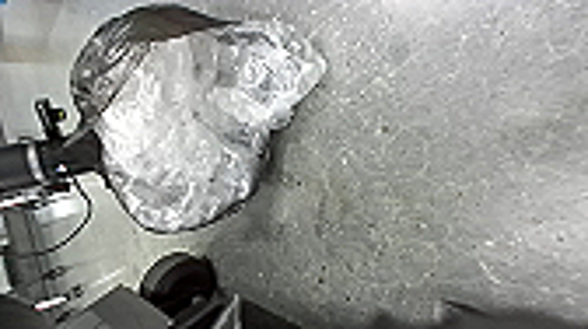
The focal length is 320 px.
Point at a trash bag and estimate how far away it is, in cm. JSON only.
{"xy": [190, 82], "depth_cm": 35.1}
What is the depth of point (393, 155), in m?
0.34
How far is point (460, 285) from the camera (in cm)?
31.5
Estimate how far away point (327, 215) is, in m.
0.41
